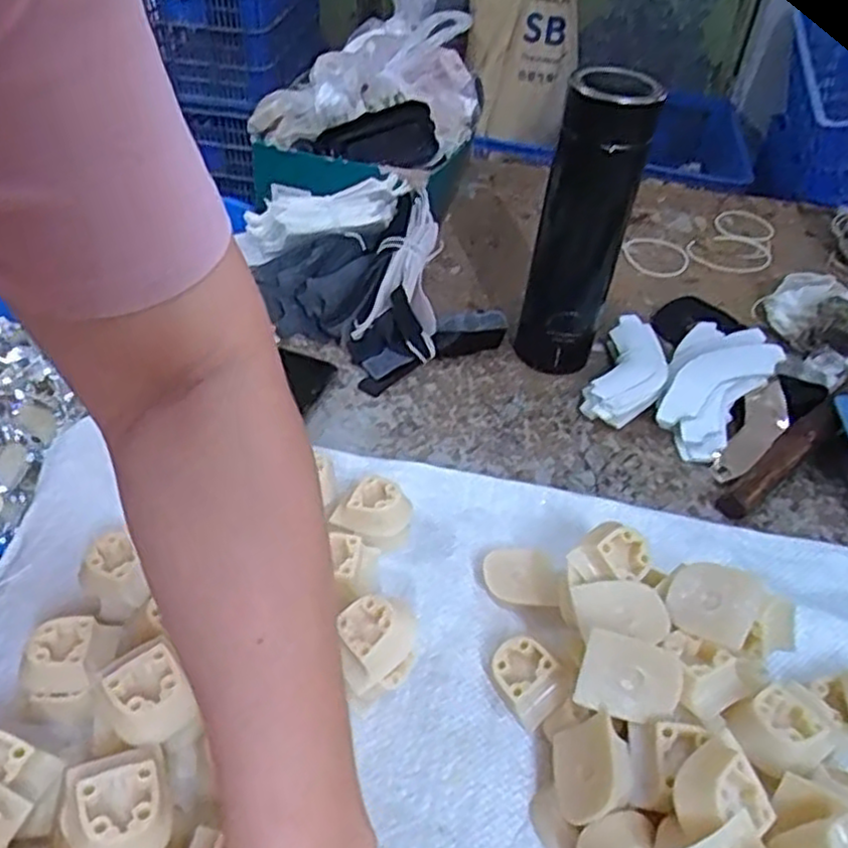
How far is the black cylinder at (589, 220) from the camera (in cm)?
56.6
